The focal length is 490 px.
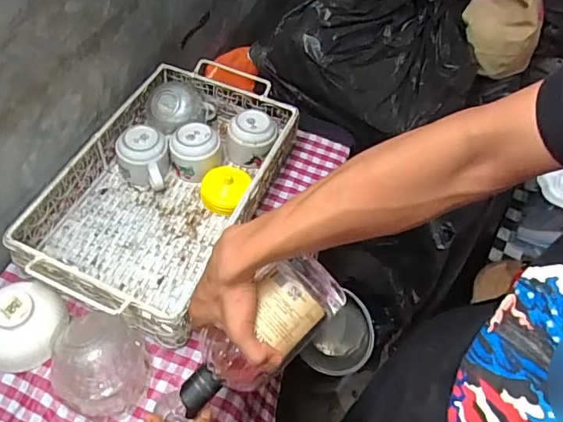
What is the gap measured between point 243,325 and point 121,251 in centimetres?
28.1

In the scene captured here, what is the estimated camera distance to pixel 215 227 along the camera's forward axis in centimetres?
71.4

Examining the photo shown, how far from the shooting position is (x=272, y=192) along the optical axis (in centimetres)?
77.2

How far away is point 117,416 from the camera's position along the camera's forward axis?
55.1 centimetres

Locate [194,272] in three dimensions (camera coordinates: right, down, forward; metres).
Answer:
(-0.122, 0.085, 0.666)

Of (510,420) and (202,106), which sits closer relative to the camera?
(510,420)

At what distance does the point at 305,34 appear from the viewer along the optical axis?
0.784m

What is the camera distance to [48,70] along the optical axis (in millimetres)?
572

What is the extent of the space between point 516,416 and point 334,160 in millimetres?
536

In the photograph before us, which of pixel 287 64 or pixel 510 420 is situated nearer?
pixel 510 420

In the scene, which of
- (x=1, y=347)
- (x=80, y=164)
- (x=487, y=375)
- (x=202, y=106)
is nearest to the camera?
(x=487, y=375)

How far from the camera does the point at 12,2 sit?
47.8 cm

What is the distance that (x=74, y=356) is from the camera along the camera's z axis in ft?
1.676

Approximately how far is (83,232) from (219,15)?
620 millimetres

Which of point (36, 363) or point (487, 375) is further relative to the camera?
point (36, 363)

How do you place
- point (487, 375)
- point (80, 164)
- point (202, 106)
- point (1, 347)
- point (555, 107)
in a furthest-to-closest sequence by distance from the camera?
point (202, 106) → point (80, 164) → point (1, 347) → point (487, 375) → point (555, 107)

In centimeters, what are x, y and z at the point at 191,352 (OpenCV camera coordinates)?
(-11.2, 17.4, 60.0)

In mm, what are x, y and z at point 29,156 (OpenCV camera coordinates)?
(-332, -71, 604)

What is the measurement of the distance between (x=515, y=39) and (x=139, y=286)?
799mm

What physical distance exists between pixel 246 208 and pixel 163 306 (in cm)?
17.2

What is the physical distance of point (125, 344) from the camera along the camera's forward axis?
1.793ft

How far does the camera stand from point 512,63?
98.4 cm

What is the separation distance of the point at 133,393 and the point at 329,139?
1.688 feet
